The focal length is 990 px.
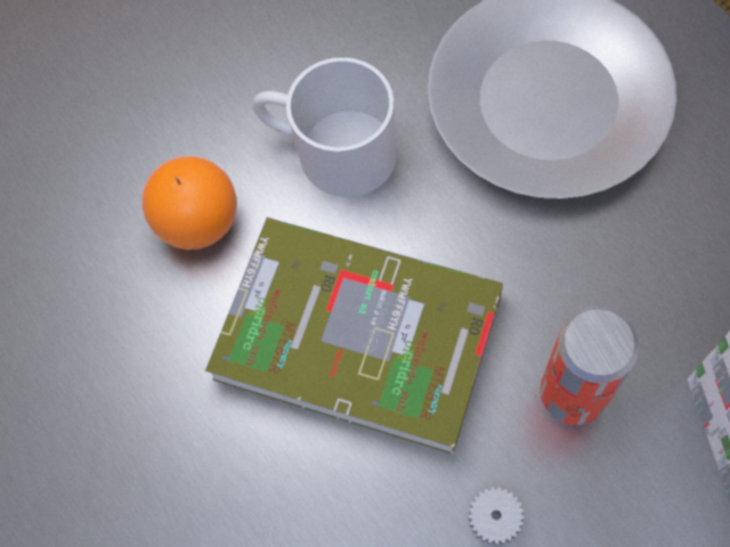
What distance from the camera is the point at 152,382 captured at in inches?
31.43

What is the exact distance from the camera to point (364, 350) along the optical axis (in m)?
0.766

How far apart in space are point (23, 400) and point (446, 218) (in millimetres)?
371

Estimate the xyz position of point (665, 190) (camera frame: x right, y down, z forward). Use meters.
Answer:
(0.253, -0.070, 0.828)

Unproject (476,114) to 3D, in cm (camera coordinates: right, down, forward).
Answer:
(9.6, -13.8, 85.9)

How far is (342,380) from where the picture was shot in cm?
75.9

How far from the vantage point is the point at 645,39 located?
859 millimetres

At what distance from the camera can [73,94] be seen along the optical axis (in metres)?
0.902

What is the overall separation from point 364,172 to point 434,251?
0.285 ft

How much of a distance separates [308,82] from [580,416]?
0.341 meters

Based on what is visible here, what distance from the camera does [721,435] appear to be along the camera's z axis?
2.357 feet

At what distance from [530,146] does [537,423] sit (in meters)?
0.240

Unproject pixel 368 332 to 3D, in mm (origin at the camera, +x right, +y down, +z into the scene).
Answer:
(3, 46, 771)

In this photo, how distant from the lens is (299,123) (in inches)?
32.76

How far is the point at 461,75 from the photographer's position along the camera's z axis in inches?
34.19

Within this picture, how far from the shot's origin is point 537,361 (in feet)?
2.566

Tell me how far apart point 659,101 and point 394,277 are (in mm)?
277
